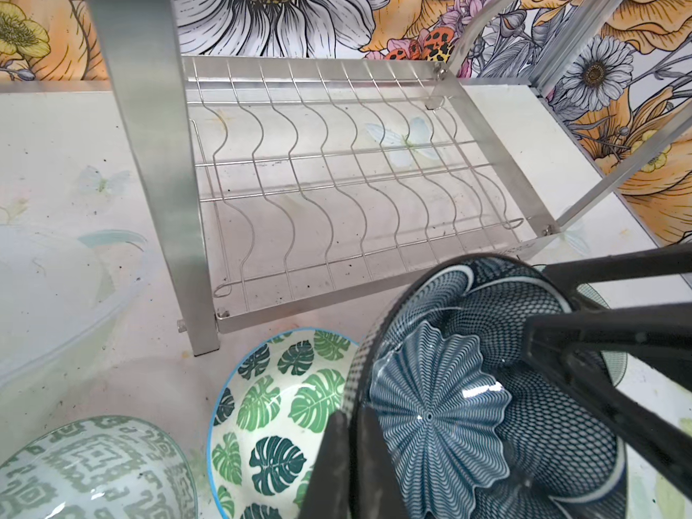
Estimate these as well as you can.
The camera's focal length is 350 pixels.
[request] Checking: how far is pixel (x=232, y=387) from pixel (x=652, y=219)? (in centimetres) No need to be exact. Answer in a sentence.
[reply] The estimated distance from pixel (x=652, y=219) to pixel (x=232, y=387) is 73 centimeters.
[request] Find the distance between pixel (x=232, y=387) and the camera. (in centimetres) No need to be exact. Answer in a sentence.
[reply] Pixel (x=232, y=387) has a depth from the camera of 24 centimeters.
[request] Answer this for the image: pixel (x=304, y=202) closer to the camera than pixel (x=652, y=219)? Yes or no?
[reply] yes
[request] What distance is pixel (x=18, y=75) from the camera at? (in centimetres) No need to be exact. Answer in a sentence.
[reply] The z-distance from the camera to pixel (x=18, y=75) is 40 centimeters.
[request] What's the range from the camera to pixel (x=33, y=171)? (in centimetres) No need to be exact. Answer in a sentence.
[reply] From the viewpoint of this photo, pixel (x=33, y=171) is 34 centimeters away.
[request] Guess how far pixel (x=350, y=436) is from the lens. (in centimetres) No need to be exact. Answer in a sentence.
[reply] Looking through the camera, pixel (x=350, y=436) is about 9 centimeters away.
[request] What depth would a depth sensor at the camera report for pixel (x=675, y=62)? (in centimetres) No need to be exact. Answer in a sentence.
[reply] The distance from the camera to pixel (x=675, y=62) is 52 centimeters.
